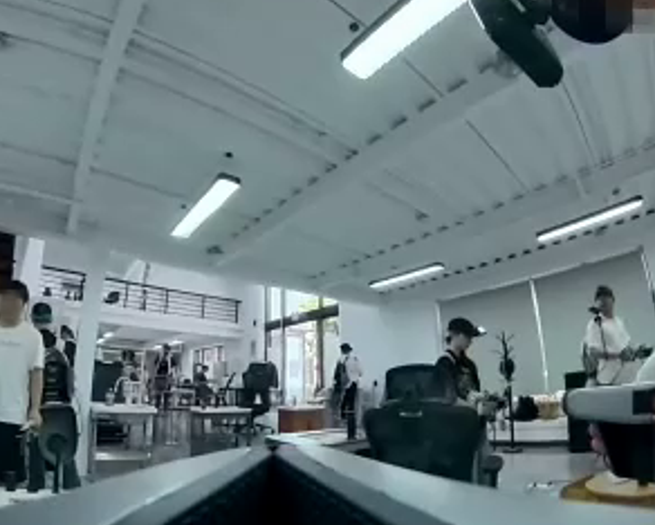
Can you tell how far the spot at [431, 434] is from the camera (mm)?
around 1368 mm
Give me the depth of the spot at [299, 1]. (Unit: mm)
around 1549 mm
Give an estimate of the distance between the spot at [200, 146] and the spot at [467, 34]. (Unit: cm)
around 206.2 cm
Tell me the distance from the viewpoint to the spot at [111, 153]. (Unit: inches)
around 97.9 in
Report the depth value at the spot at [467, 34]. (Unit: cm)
around 177.3 cm
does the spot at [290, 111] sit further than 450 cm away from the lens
no
